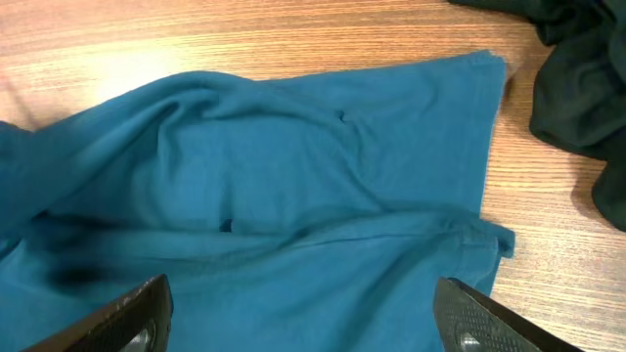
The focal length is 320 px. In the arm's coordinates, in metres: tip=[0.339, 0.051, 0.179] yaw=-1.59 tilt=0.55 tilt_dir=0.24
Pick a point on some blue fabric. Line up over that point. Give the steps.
Blue fabric: pixel (284, 190)
Where the gripper would land: (342, 238)
Offset right in the picture ≈ -0.053 m
Offset up in the picture ≈ 0.041 m
Picture right, in the arm's axes = (cos(yaw), sin(yaw)) = (cos(-1.59), sin(-1.59)) = (-0.019, -1.000)
Picture up, in the arm's axes = (-sin(yaw), cos(yaw)) = (1.000, -0.019)
Move = offset right × picture right + offset up × picture up = -0.053 × (-0.019, -1.000) + 0.041 × (1.000, -0.019) = (0.042, 0.052) m
Target = tip + move = (0.339, 0.051) + (0.042, 0.052) = (0.381, 0.103) m
Length of the move = √(0.042² + 0.052²) = 0.067 m
Lined up before the move (within 0.02 m)? 0.067 ≥ 0.02, so no
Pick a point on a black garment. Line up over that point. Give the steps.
Black garment: pixel (579, 106)
Where the gripper would land: (342, 238)
Offset right in the picture ≈ 0.173 m
Offset up in the picture ≈ 0.100 m
Picture right, in the arm's axes = (cos(yaw), sin(yaw)) = (cos(-1.59), sin(-1.59)) = (-0.019, -1.000)
Picture up, in the arm's axes = (-sin(yaw), cos(yaw)) = (1.000, -0.019)
Move = offset right × picture right + offset up × picture up = 0.173 × (-0.019, -1.000) + 0.100 × (1.000, -0.019) = (0.097, -0.175) m
Target = tip + move = (0.339, 0.051) + (0.097, -0.175) = (0.436, -0.124) m
Length of the move = √(0.097² + (-0.175)²) = 0.200 m
Lined up before the move (within 0.02 m)? 0.200 ≥ 0.02, so no
